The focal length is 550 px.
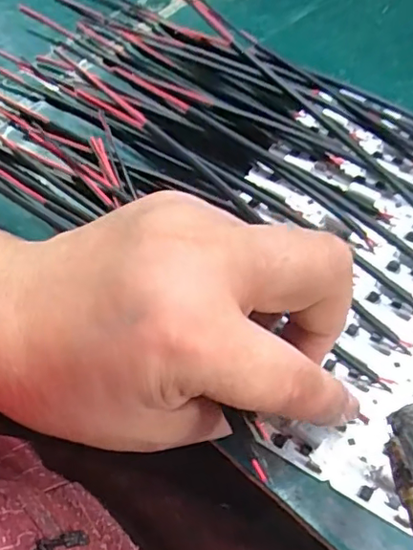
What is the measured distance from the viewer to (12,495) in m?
0.22

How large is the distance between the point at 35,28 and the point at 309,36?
0.17 meters

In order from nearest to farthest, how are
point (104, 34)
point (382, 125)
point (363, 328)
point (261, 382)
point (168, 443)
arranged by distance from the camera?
point (261, 382)
point (168, 443)
point (363, 328)
point (382, 125)
point (104, 34)

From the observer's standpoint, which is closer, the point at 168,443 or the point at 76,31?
the point at 168,443

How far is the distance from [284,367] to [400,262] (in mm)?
120

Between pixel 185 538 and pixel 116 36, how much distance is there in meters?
0.30

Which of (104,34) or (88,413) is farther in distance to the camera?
(104,34)

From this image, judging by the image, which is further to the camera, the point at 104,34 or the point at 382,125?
the point at 104,34

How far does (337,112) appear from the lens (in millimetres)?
314

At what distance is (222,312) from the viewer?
15.6cm

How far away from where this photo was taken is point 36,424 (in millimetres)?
175

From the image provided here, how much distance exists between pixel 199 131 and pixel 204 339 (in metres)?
0.19

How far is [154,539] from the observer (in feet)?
0.96

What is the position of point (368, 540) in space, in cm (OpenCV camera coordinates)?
(5.7, 9.4, 18.7)

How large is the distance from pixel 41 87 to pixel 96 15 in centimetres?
7.2

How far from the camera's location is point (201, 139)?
1.039ft

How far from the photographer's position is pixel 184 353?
5.87 inches

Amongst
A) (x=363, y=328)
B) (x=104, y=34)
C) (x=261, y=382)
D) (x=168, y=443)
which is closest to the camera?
(x=261, y=382)

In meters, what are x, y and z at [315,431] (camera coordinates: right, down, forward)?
(0.041, 0.060, 0.204)

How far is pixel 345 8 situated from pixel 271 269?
28.1cm

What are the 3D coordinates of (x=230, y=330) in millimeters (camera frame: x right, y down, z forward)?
(6, 17, 157)

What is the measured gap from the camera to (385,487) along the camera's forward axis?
197 mm

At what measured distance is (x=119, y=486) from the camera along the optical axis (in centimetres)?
29.0
